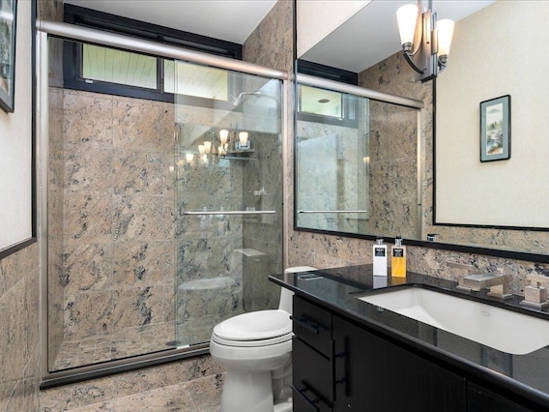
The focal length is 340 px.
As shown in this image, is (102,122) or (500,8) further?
(102,122)

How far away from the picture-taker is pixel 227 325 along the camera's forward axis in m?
1.86

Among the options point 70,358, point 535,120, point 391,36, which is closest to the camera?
point 535,120

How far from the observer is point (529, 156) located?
1101 mm

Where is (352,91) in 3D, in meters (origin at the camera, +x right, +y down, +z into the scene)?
(0.45, -0.67, 1.95)

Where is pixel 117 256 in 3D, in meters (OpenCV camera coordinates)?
(-1.37, 0.45, 3.02)

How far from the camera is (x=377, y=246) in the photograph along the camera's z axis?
4.66 ft

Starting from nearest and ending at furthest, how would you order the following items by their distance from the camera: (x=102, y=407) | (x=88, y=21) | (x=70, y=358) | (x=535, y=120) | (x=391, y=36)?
(x=535, y=120), (x=391, y=36), (x=102, y=407), (x=70, y=358), (x=88, y=21)

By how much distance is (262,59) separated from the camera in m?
2.96

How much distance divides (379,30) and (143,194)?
2.36 meters

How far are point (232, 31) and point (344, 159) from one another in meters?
1.90

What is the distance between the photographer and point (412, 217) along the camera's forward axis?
58.8 inches

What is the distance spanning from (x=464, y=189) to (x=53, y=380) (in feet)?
7.70

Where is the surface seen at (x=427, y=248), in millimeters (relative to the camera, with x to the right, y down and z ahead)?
(637, 175, 1379)

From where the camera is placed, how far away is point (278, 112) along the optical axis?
2612 mm

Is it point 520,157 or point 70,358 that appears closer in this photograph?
point 520,157

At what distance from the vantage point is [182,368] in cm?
225

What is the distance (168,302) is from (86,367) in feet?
3.57

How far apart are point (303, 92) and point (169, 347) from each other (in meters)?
2.03

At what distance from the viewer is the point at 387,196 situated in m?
1.67

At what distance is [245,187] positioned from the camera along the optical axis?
2.55 metres

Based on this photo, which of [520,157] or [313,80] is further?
[313,80]

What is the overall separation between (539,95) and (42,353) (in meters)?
2.66
